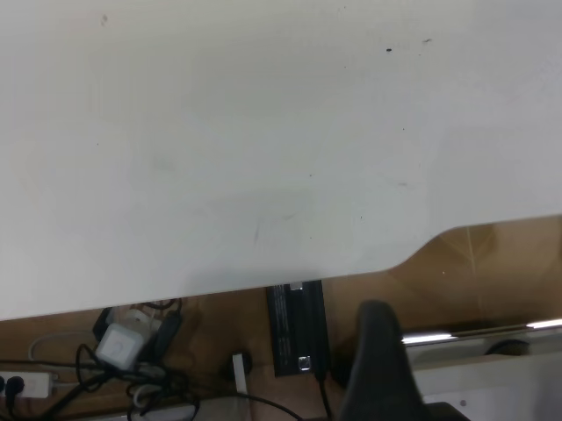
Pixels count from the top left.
The estimated depth of the spot at (438, 217) from the camera is 39.1 cm.
Relative to the camera, the spot at (32, 164) sits at a depth of 38.9 cm.
The z-distance from the camera to the spot at (536, 232) is 41.0 cm.
The distance from the camera to the spot at (42, 228) comes out to 38.6 cm.
